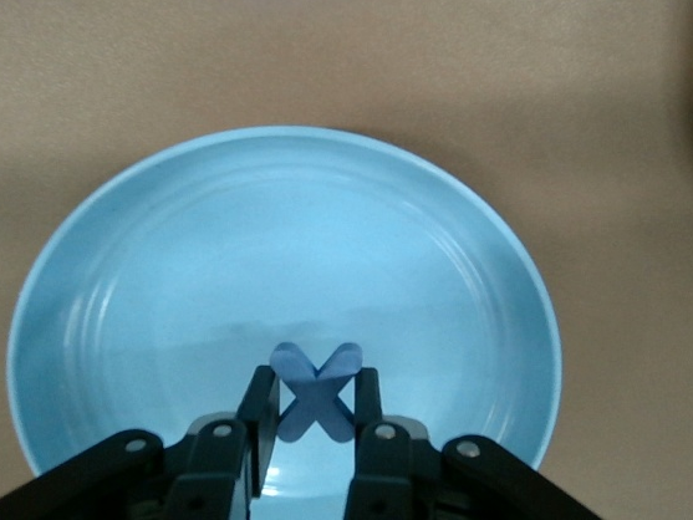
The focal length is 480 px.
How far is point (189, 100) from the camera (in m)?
0.170
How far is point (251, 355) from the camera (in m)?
0.191
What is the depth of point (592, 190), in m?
0.185
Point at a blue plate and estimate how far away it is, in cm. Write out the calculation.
Pixel: (246, 240)
Endpoints: (19, 301), (547, 294)
Apparent span = sqrt((547 - 19)**2 + (301 - 294)**2) = 528 px
True span ~ 17.7 cm
Depth = focal length * true span / apparent span = 480 * 17.7 / 528 = 16.1 cm
